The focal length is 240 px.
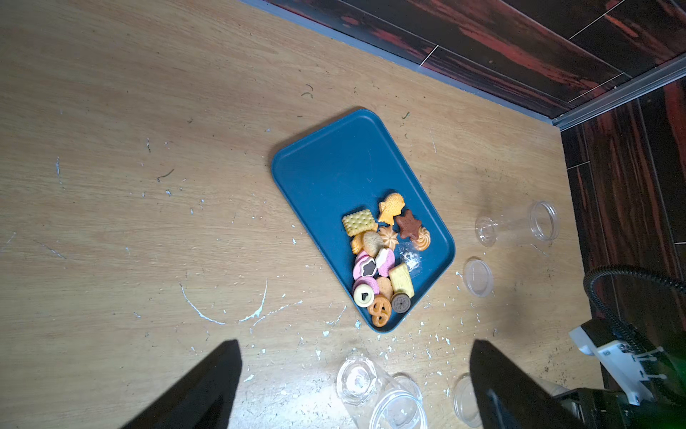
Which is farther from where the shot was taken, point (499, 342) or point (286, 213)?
point (499, 342)

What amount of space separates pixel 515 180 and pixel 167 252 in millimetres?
693

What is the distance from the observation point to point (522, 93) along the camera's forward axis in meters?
0.627

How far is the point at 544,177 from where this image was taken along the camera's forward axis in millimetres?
628

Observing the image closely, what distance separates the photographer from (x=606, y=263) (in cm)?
61.2

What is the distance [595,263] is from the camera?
2.072 ft

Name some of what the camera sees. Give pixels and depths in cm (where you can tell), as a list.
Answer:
- cookies (386, 260): 38.4 cm
- small clear packet (409, 260)
- tray (334, 167): 39.4 cm

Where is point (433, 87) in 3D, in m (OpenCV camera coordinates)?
(0.180, -0.265, 0.523)

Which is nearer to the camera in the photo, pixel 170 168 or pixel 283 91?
pixel 170 168

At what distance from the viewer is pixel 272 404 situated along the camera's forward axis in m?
0.303

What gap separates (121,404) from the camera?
0.822ft

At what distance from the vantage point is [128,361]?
0.258 metres

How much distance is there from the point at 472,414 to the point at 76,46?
29.72 inches

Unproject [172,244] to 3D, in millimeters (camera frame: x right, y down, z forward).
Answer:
(-218, 31, 291)

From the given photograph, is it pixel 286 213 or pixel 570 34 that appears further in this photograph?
pixel 570 34

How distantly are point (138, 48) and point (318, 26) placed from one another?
0.276 m

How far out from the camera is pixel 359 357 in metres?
0.355

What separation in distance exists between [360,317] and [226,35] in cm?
45.1
